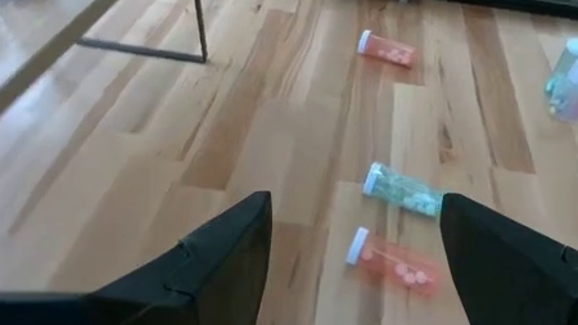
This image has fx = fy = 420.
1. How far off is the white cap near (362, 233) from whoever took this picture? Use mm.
293mm
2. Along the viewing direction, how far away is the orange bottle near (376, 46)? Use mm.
462mm
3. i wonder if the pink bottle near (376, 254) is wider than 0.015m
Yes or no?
Yes
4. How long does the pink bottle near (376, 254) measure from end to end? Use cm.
6.5cm
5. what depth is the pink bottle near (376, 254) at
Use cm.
30.2cm
